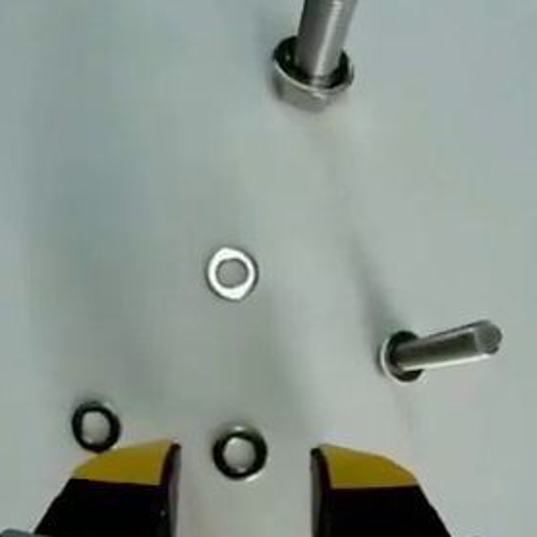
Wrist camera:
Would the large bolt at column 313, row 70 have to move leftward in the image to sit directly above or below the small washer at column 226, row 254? Yes.
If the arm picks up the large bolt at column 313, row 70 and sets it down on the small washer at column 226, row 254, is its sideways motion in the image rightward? No.
